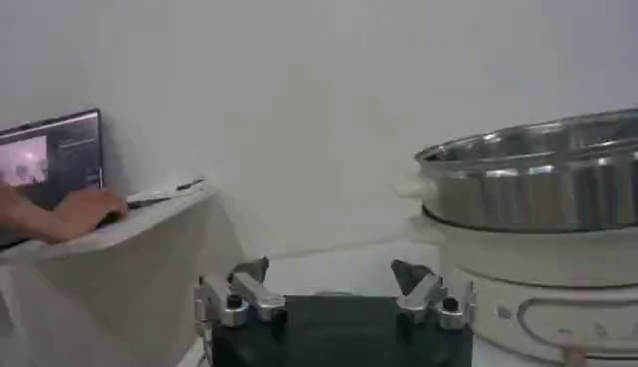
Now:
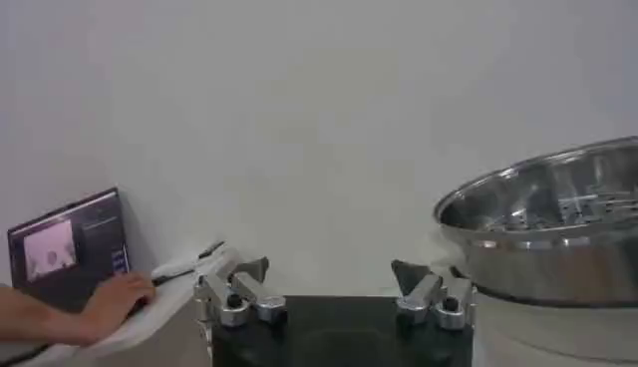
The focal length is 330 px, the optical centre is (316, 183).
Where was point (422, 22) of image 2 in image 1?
out of view
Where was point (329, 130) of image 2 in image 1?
[324, 80]
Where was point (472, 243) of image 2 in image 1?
[447, 178]
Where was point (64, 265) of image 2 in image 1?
[34, 180]
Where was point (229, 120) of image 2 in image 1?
[225, 55]
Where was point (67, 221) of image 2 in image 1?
[42, 137]
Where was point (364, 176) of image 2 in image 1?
[351, 131]
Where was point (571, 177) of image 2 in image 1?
[547, 143]
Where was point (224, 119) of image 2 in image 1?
[220, 53]
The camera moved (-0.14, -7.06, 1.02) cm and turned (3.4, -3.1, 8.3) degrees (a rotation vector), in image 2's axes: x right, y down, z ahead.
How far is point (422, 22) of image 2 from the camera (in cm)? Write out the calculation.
Same point in image 1: out of view, so can't triangulate
Depth by eye ≈ 65.6 cm
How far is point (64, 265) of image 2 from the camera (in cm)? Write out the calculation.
Same point in image 1: (34, 180)
Lens distortion: small
Without the rotation = (34, 180) rotated by (-3.4, 3.1, -8.3) degrees = (66, 237)
Disparity in y = 237 - 265 = -28 px
Pixels from centre = 237 - 183 = 54 px
Depth = (focal length * move down - pixels from centre * move ahead) / disparity = (330 * (-7.06) - 54 * 1.02) / (-28) = (-2329.8 - 55.08) / (-28) = -2384.88 / (-28) = 85.2 cm
